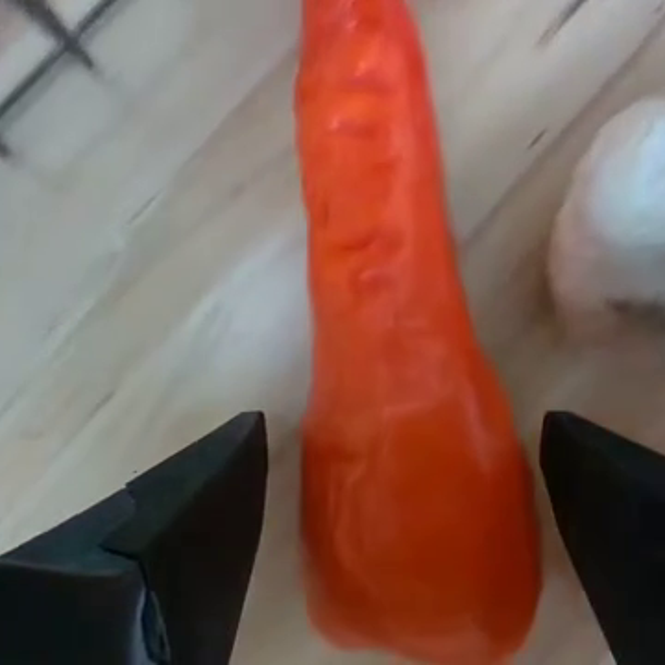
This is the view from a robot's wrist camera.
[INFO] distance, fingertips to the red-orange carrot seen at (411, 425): 18 millimeters
